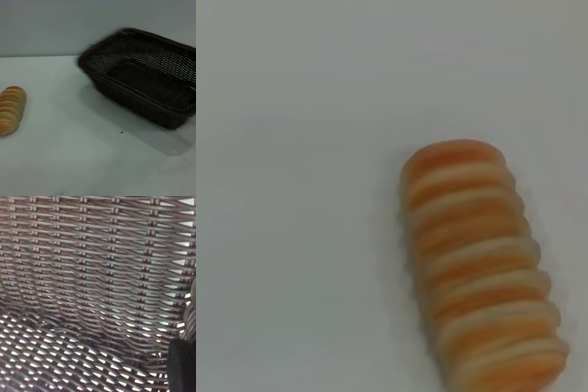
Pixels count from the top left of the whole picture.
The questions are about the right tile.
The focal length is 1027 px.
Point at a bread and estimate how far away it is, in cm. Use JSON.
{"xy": [483, 270], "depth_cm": 50.8}
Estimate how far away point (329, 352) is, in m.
0.534
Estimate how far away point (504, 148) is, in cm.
58.2
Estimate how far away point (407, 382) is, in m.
0.526
